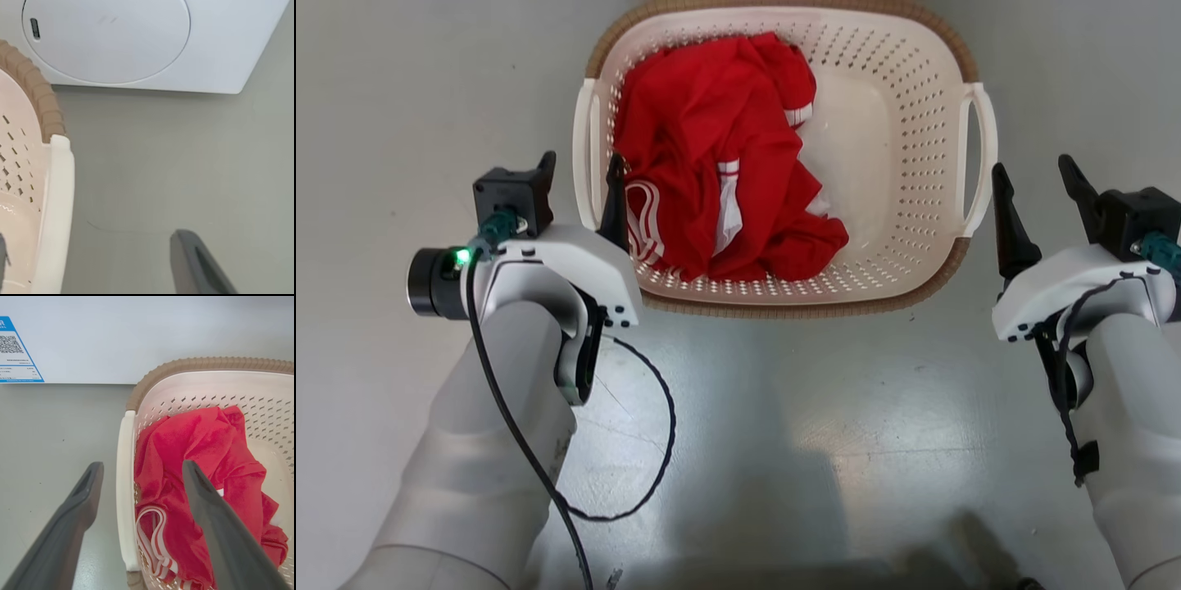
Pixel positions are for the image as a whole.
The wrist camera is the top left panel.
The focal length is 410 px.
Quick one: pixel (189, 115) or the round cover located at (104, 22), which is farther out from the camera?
pixel (189, 115)
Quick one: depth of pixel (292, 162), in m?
0.350
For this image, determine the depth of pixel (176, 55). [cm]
33.0
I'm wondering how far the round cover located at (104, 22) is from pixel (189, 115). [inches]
4.4
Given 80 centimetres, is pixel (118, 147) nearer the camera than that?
yes
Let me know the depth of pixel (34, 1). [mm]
279
